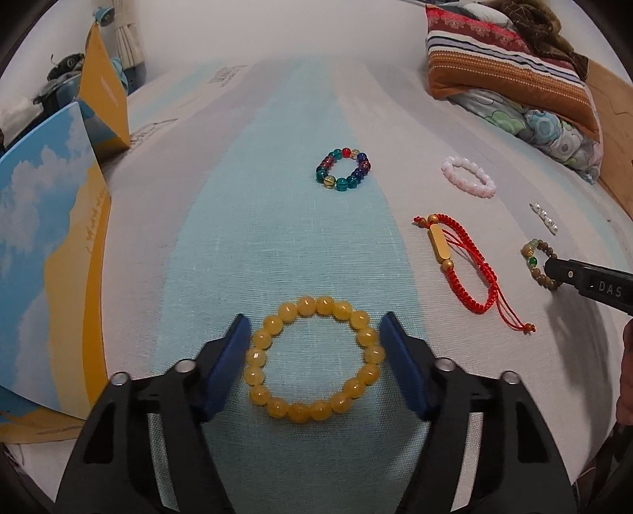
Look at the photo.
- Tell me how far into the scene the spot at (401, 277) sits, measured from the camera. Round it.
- Somewhere near 0.14 m.
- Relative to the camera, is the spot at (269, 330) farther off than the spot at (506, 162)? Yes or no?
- no
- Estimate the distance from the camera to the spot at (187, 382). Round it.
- It's 0.07 m away.
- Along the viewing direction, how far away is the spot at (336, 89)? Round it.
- It's about 0.50 m away.
